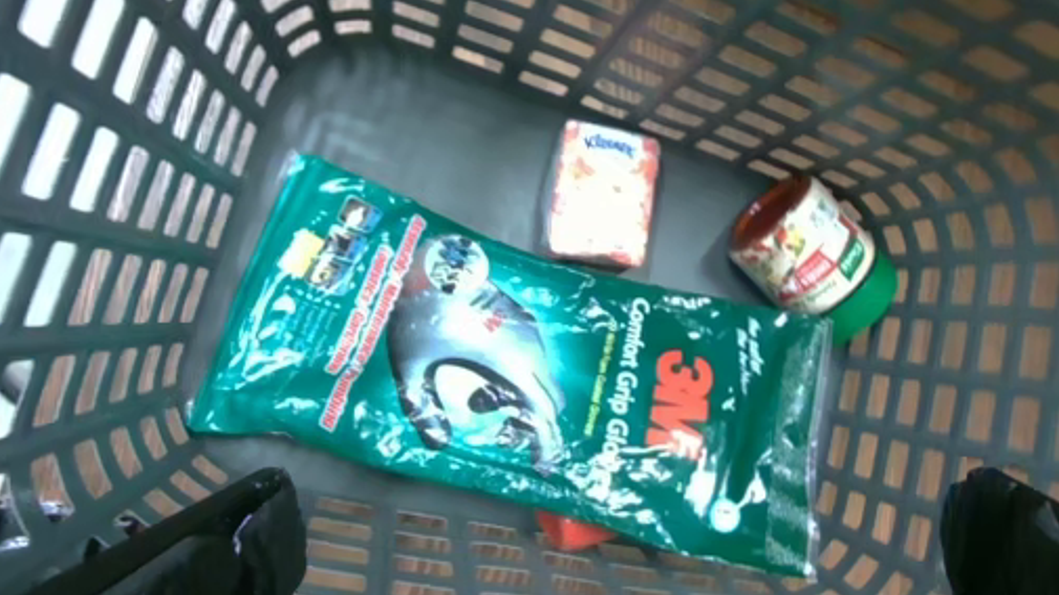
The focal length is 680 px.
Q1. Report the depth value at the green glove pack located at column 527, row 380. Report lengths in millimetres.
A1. 335

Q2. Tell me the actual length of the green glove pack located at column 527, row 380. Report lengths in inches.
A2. 11.5

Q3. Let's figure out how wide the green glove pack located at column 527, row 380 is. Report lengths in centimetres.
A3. 11.9

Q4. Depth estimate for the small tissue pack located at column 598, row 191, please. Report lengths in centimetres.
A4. 36.9

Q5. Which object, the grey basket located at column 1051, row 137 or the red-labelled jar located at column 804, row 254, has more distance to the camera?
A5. red-labelled jar

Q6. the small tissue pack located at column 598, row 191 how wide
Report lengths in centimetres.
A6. 5.7

